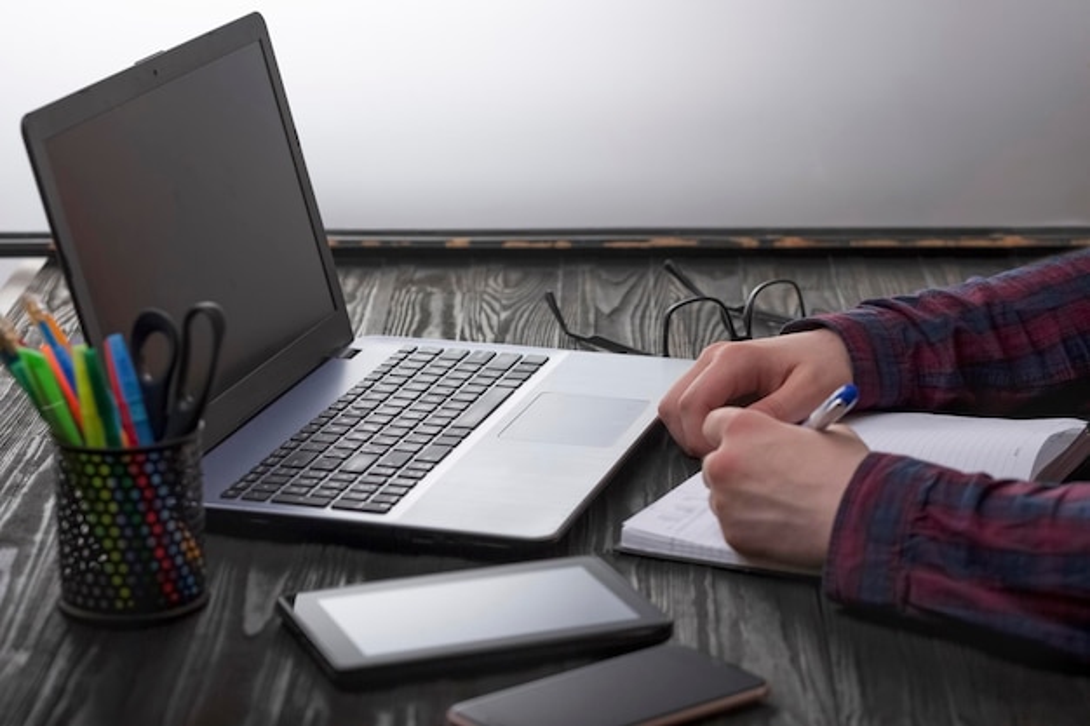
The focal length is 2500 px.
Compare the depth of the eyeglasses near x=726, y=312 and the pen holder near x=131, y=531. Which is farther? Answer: the eyeglasses
